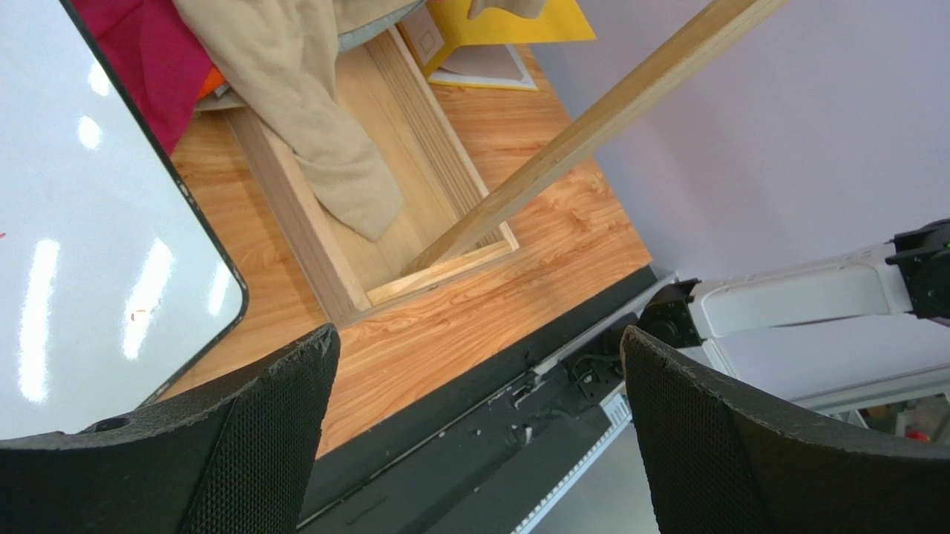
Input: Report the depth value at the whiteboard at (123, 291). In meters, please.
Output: 0.298
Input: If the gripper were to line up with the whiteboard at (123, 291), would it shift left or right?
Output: left
